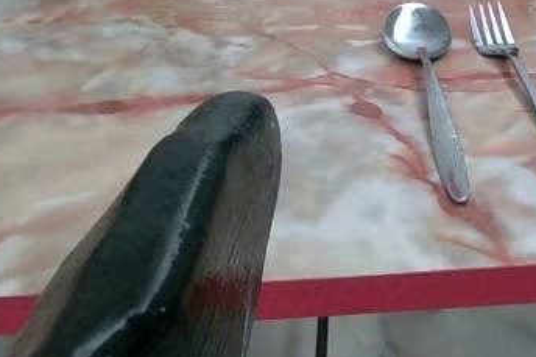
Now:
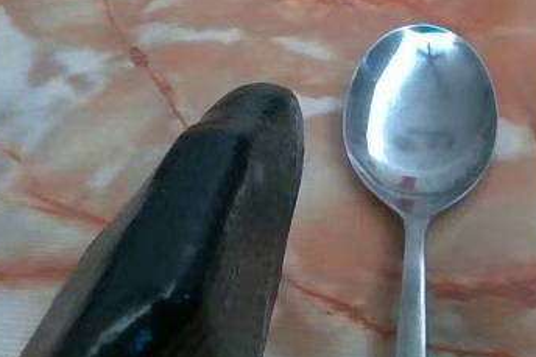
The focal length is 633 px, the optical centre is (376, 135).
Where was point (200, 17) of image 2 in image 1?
[293, 22]
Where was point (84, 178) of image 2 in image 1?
[265, 69]
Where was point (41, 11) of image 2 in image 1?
[205, 27]
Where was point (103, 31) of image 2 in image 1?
[244, 30]
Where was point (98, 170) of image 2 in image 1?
[272, 66]
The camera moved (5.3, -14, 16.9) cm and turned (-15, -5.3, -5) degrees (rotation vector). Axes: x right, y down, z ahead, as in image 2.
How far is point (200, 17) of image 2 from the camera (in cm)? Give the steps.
Same point in image 1: (293, 22)
Lens distortion: small
With the camera's turn undone = (293, 22) rotated by (15, 5.3, 5) degrees = (366, -165)
Shift in y = -165 − 17 = -182 px
Pixels from centre = -165 − 135 = -300 px
Depth = (focal length × move down − pixels from centre × move ahead) ÷ shift = (633 × (-14) − (-300) × 16.9) ÷ (-182) = (-8862 − (-5070)) ÷ (-182) = -3792 ÷ (-182) = 20.8 cm
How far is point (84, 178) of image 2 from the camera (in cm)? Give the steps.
Same point in image 1: (265, 69)
Lens distortion: small
With the camera's turn undone = (265, 69) rotated by (15, 5.3, 5) degrees = (333, -113)
Shift in y = -113 − 178 = -291 px
Pixels from centre = -113 − 135 = -248 px
Depth = (focal length × move down − pixels from centre × move ahead) ÷ shift = (633 × (-14) − (-248) × 16.9) ÷ (-291) = (-8862 − (-4191.2)) ÷ (-291) = -4670.8 ÷ (-291) = 16.1 cm
